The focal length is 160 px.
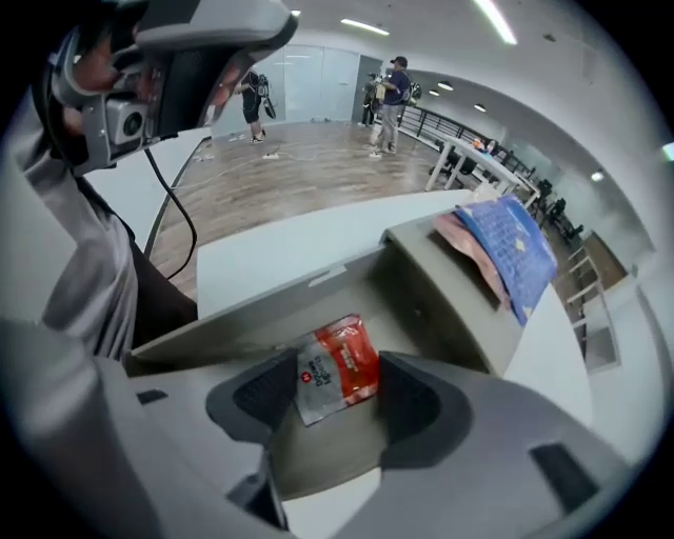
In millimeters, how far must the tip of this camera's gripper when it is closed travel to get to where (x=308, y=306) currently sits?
39

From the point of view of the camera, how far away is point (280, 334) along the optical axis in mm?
118

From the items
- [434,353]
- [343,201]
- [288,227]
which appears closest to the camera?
[434,353]

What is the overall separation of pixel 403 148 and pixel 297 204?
9.907 ft

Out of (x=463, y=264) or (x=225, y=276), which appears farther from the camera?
(x=225, y=276)

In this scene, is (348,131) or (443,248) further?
(348,131)

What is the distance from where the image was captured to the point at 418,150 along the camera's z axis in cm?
290.4

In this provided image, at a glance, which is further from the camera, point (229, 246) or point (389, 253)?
point (229, 246)

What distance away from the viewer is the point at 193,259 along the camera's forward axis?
986 mm

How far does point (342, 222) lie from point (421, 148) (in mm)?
4590

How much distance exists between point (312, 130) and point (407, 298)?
14.543 feet

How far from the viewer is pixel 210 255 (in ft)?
0.50

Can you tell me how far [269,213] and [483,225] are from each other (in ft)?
4.90

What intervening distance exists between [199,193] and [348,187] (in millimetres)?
1767

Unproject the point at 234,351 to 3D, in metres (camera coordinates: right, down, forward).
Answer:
(-0.086, 0.064, 0.109)

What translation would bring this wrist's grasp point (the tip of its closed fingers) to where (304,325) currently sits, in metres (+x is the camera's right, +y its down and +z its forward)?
(-0.020, -0.011, 0.017)

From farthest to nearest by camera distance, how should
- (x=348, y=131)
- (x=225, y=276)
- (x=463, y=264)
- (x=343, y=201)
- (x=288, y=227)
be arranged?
(x=348, y=131)
(x=343, y=201)
(x=288, y=227)
(x=225, y=276)
(x=463, y=264)

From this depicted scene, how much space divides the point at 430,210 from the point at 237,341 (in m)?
0.32

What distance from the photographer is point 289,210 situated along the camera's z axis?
4.386ft

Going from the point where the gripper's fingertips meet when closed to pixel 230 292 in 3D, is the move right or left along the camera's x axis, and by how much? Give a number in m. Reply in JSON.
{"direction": "left", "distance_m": 0.098}

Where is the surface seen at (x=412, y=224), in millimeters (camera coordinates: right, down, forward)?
(52, -35, 104)

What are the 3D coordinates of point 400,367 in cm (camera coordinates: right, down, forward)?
(3.0, 4.6, 6.8)

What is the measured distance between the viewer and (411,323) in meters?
0.13

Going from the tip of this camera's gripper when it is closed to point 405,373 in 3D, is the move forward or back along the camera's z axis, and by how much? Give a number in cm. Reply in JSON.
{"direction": "back", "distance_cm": 4.0}

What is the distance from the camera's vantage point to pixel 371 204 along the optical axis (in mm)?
224

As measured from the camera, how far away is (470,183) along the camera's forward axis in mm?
2321

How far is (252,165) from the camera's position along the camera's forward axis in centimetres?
177.1
